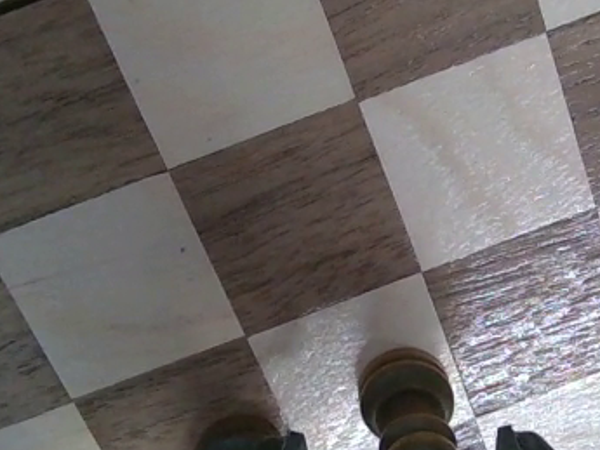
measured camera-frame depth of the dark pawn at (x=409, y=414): 10.2 cm
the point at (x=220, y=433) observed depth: 11.7 cm
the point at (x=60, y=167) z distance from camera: 10.8 cm
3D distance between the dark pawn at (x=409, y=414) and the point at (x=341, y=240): 2.9 cm
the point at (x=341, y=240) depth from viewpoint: 10.9 cm
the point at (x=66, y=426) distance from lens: 12.0 cm
